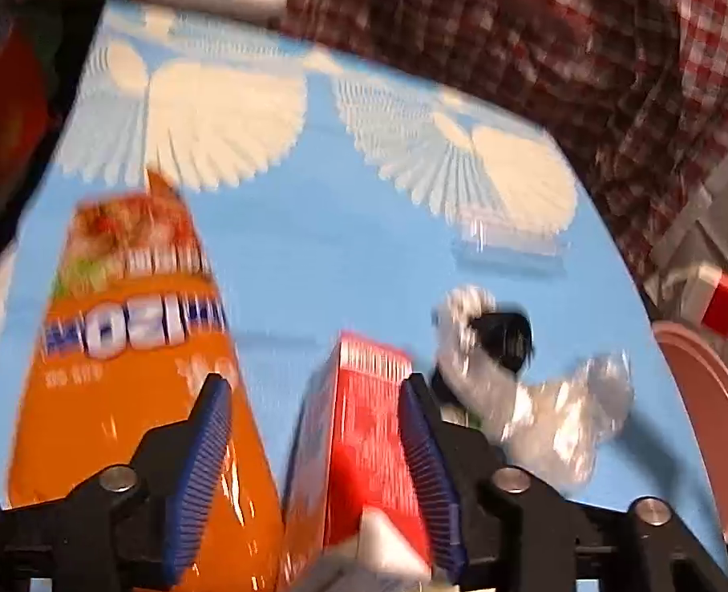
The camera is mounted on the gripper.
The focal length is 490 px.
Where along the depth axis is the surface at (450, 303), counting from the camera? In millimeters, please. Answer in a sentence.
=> The range from the camera to the surface at (450, 303) is 292 millimeters.
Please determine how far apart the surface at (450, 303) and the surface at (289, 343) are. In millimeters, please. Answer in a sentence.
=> As the crow flies, the surface at (450, 303) to the surface at (289, 343) is 99 millimeters.
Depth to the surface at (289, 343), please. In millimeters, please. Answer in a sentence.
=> The distance between the lens and the surface at (289, 343) is 257 millimeters.
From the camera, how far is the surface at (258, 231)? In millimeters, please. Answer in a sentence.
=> In this image, the depth of the surface at (258, 231) is roughly 296 millimeters.
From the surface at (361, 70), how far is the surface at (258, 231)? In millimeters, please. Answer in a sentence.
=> The real-world distance between the surface at (361, 70) and the surface at (258, 231) is approximately 222 millimeters.
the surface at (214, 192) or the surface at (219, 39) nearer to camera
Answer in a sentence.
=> The nearer to the camera, of the surface at (214, 192) and the surface at (219, 39), is the surface at (214, 192).
